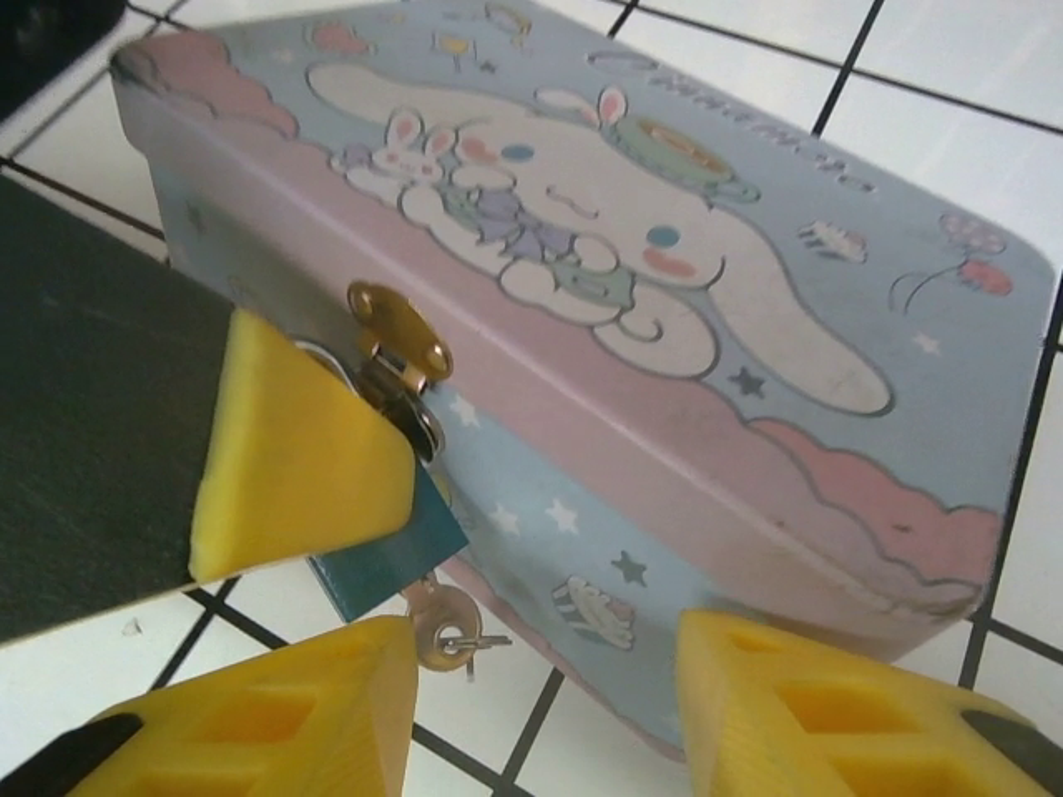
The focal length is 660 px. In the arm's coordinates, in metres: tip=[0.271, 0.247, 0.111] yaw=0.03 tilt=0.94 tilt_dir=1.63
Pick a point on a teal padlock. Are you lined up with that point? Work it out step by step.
Teal padlock: at (386, 555)
Going straight down, the gripper lands at: (561, 694)
Gap right in the picture ≈ -0.026 m
Gap up in the picture ≈ 0.016 m
Picture right, in the arm's axes = (cos(yaw), sin(yaw)) = (cos(0.03), sin(0.03)) = (1.000, 0.030)
Picture up, in the arm's axes = (-sin(yaw), cos(yaw)) = (-0.030, 1.000)
Move = gap right × picture right + gap up × picture up = -0.026 × (1.000, 0.030) + 0.016 × (-0.030, 1.000) = (-0.026, 0.015) m
New position = tip + move = (0.271, 0.247) + (-0.026, 0.015) = (0.245, 0.262) m
Distance to move = √((-0.026)² + 0.015²) = 0.030 m
Lined up (within 0.02 m)? 0.030 ≥ 0.02, so no
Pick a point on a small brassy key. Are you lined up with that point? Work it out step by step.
Small brassy key: at (440, 635)
Going straight down, the gripper lands at: (561, 694)
Gap right in the picture ≈ -0.018 m
Gap up in the picture ≈ 0.005 m
Picture right, in the arm's axes = (cos(yaw), sin(yaw)) = (cos(0.03), sin(0.03)) = (1.000, 0.030)
Picture up, in the arm's axes = (-sin(yaw), cos(yaw)) = (-0.030, 1.000)
Move = gap right × picture right + gap up × picture up = -0.018 × (1.000, 0.030) + 0.005 × (-0.030, 1.000) = (-0.018, 0.004) m
New position = tip + move = (0.271, 0.247) + (-0.018, 0.004) = (0.253, 0.251) m
Distance to move = √((-0.018)² + 0.004²) = 0.018 m
Lined up (within 0.02 m)? 0.018 < 0.02, so yes
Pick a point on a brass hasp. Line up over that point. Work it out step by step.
Brass hasp: at (399, 341)
Going straight down, the gripper lands at: (561, 694)
Gap right in the picture ≈ -0.022 m
Gap up in the picture ≈ 0.047 m
Picture right, in the arm's axes = (cos(yaw), sin(yaw)) = (cos(0.03), sin(0.03)) = (1.000, 0.030)
Picture up, in the arm's axes = (-sin(yaw), cos(yaw)) = (-0.030, 1.000)
Move = gap right × picture right + gap up × picture up = -0.022 × (1.000, 0.030) + 0.047 × (-0.030, 1.000) = (-0.023, 0.046) m
New position = tip + move = (0.271, 0.247) + (-0.023, 0.046) = (0.248, 0.293) m
Distance to move = √((-0.023)² + 0.046²) = 0.051 m
Lined up before moving (within 0.02 m)? 0.051 ≥ 0.02, so no
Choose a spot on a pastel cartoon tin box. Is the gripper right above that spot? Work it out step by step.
Pastel cartoon tin box: at (698, 266)
Going straight down, the gripper lands at: (561, 694)
Gap right in the picture ≈ 0.030 m
Gap up in the picture ≈ 0.067 m
Picture right, in the arm's axes = (cos(yaw), sin(yaw)) = (cos(0.03), sin(0.03)) = (1.000, 0.030)
Picture up, in the arm's axes = (-sin(yaw), cos(yaw)) = (-0.030, 1.000)
Move = gap right × picture right + gap up × picture up = 0.030 × (1.000, 0.030) + 0.067 × (-0.030, 1.000) = (0.028, 0.068) m
New position = tip + move = (0.271, 0.247) + (0.028, 0.068) = (0.299, 0.315) m
Distance to move = √(0.028² + 0.068²) = 0.074 m
Lined up (within 0.02 m)? 0.074 ≥ 0.02, so no
